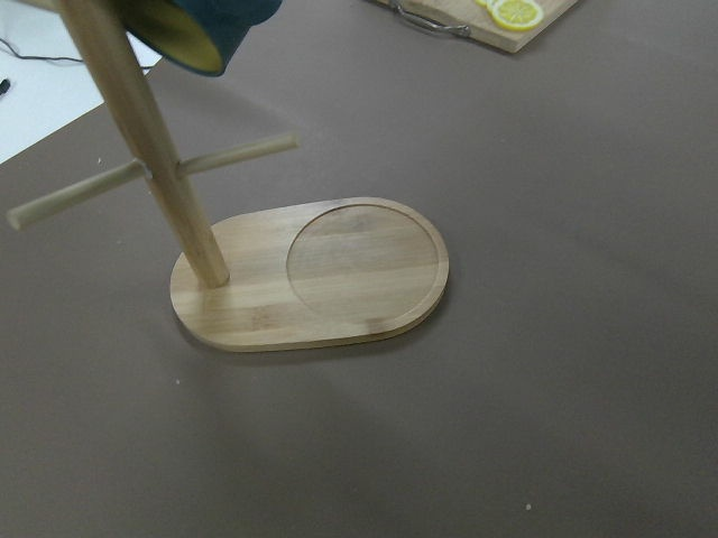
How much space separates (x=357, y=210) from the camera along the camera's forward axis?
17.67 inches

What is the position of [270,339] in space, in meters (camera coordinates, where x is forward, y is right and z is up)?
(0.374, -0.064, -0.048)

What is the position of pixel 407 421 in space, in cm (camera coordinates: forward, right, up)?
(34.4, 3.2, -9.9)

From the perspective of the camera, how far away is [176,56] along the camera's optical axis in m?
0.265

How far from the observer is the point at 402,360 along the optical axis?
370 mm

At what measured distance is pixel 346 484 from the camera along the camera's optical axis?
32.1cm

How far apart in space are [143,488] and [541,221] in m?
0.359

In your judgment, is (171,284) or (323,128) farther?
(323,128)

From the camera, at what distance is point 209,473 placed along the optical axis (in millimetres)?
328

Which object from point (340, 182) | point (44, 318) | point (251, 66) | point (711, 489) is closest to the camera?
point (711, 489)

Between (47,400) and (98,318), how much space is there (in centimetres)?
6.8

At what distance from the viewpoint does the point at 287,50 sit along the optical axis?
1.985 ft

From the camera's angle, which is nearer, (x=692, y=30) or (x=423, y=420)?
(x=423, y=420)

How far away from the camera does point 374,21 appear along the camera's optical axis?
2.084ft

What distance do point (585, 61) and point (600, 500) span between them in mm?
465

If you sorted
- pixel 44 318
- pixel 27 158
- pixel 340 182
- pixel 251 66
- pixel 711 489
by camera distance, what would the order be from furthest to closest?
pixel 251 66, pixel 27 158, pixel 340 182, pixel 44 318, pixel 711 489

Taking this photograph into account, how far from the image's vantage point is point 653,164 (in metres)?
0.478

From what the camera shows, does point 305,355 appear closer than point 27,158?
Yes

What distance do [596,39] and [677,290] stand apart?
34.7cm

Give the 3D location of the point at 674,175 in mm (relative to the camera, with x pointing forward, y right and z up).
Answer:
(468, 283, 87)

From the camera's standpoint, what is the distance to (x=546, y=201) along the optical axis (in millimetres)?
455

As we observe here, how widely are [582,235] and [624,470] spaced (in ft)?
0.620

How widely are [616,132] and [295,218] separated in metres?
0.321
